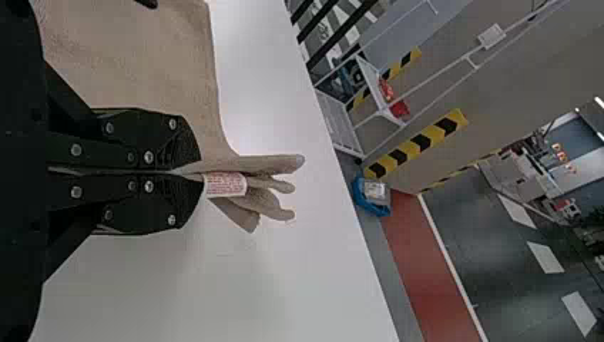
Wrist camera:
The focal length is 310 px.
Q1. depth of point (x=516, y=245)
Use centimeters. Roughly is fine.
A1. Roughly 478 cm.

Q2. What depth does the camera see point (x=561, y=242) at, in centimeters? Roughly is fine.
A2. Somewhere near 812 cm.

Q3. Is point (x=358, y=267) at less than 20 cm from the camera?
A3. No.

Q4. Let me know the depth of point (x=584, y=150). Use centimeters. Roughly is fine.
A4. Roughly 970 cm from the viewpoint.

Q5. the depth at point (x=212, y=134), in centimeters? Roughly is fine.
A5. That's 36 cm.

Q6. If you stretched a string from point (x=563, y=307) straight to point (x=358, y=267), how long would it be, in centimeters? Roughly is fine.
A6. Around 609 cm.

